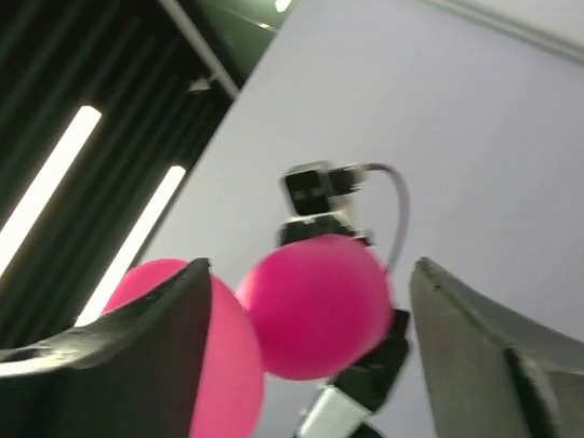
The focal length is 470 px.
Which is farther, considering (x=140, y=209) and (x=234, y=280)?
(x=140, y=209)

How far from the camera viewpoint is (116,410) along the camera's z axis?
0.259ft

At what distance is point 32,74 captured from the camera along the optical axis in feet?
6.01

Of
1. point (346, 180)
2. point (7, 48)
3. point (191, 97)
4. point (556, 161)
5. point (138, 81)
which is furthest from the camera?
point (191, 97)

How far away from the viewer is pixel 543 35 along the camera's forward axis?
0.90 meters

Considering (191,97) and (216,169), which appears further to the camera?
(191,97)

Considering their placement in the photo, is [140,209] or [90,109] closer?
[90,109]

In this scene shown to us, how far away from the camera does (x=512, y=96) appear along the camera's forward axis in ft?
2.99

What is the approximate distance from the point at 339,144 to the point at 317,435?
57.7 centimetres

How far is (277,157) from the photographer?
0.99 metres

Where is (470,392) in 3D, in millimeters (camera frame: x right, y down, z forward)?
(35, 34, 91)

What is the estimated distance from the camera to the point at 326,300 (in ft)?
0.78

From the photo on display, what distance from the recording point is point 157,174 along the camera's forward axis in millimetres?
2820

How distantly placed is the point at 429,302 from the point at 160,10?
2265 millimetres

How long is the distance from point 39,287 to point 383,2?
2239mm

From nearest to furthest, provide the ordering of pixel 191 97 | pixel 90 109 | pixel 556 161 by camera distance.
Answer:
pixel 556 161 < pixel 90 109 < pixel 191 97

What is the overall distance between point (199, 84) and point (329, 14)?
1.78 meters

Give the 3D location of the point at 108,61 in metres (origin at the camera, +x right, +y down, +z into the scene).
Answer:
(-0.807, -0.698, 2.095)

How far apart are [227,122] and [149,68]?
4.948 feet

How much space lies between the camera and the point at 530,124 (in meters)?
0.90

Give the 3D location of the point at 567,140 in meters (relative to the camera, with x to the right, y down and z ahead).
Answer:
(0.536, -0.154, 0.876)

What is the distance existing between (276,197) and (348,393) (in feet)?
1.82

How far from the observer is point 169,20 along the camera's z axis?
2.16 m
